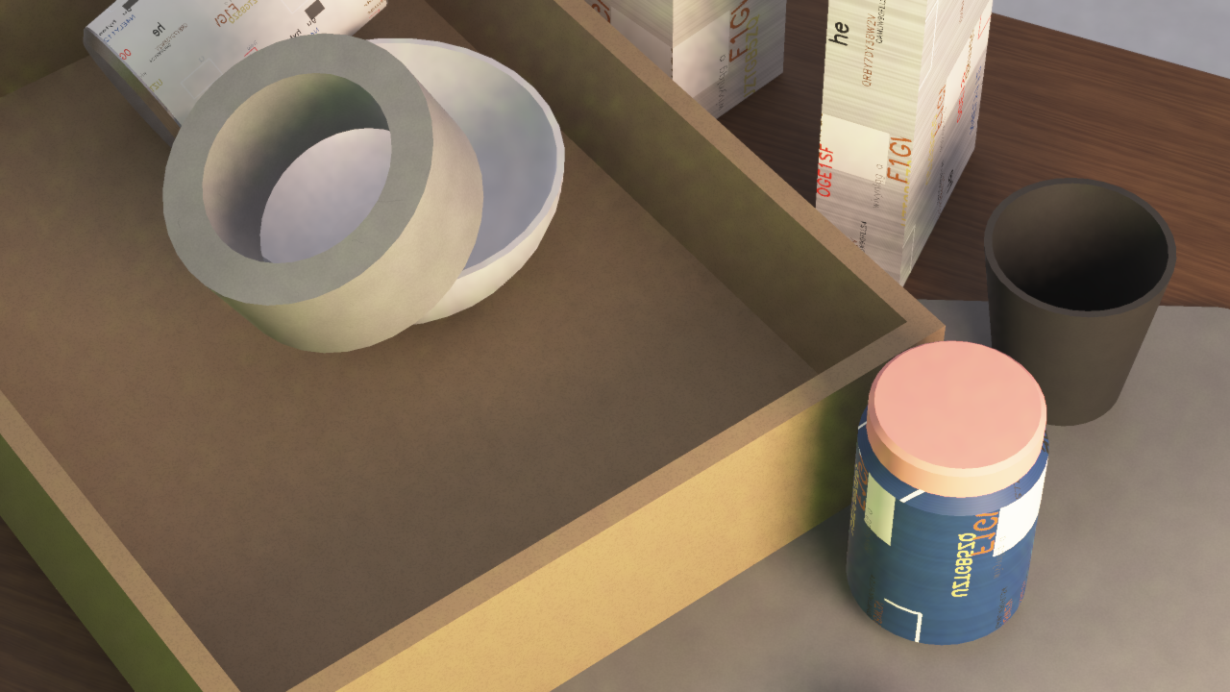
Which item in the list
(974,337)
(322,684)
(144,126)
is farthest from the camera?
(144,126)

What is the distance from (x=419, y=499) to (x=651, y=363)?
0.11m

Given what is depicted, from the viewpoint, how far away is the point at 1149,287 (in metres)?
1.07

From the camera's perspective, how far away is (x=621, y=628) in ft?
3.35

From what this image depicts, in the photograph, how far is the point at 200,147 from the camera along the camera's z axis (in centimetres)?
104.7

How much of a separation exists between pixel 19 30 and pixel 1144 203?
47.9cm

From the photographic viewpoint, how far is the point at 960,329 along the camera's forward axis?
112.9cm

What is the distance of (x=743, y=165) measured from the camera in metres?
1.08

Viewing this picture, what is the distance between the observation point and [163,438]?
3.580ft

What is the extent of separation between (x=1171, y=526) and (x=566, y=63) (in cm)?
31.2

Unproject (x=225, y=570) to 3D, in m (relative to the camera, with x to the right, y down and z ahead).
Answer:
(-0.145, 0.083, 1.049)

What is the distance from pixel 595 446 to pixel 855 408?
114 millimetres

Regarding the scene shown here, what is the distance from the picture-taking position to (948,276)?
3.779ft

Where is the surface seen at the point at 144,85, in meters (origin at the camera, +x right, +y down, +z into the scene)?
(-0.188, -0.104, 1.130)

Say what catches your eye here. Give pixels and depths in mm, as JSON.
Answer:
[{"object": "jar", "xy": [947, 492], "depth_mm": 959}]

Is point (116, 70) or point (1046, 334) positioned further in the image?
point (116, 70)

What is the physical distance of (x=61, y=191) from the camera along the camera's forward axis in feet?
3.87

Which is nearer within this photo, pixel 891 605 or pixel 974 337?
pixel 891 605
